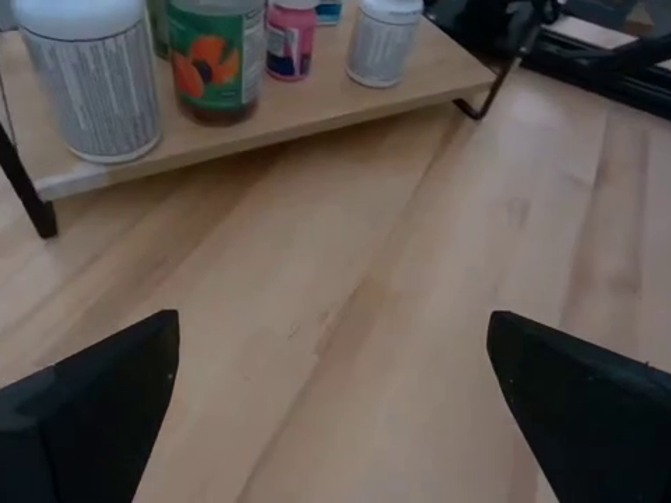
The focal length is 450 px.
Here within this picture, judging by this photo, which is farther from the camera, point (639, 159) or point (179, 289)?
point (639, 159)

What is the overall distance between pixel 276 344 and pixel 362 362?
55mm

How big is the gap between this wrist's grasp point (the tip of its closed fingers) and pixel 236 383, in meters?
0.170

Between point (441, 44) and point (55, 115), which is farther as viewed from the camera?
point (441, 44)

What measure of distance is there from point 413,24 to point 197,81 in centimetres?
17.5

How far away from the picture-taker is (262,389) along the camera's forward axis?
26.0 centimetres

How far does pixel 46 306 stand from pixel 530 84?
1.709ft

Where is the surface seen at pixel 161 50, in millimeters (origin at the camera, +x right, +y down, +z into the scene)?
(-141, -162, 355)

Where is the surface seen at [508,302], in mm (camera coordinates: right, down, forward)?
(122, 36, 330)

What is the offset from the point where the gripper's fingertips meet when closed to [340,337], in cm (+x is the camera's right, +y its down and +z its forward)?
(0.1, 3.5, 18.0)

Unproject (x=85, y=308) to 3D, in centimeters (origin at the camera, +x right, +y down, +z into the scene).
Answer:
(-15.5, 3.5, 26.8)

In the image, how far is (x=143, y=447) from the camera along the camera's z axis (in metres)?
0.084

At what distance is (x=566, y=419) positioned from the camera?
8.4 cm

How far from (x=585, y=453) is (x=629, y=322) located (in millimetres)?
309

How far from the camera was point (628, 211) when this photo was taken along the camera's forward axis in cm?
41.5

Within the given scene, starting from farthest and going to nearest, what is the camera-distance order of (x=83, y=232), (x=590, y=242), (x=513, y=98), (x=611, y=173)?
(x=513, y=98)
(x=611, y=173)
(x=590, y=242)
(x=83, y=232)

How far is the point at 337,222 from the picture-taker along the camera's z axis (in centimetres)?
34.7

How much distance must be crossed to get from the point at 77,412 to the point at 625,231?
17.33 inches

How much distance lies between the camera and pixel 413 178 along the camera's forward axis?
394mm

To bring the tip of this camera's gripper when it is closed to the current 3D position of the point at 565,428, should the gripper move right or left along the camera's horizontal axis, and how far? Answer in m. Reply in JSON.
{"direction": "right", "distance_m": 0.040}

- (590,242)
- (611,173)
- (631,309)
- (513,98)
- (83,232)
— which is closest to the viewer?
(83,232)

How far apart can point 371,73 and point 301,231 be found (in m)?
0.147

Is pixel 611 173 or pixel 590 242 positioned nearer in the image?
pixel 590 242

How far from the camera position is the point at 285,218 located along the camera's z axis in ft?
1.118

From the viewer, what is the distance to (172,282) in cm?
29.0

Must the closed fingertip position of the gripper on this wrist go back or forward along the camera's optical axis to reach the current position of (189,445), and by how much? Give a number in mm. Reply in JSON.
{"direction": "forward", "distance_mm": 124}

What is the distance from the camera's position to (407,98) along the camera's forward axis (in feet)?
1.260
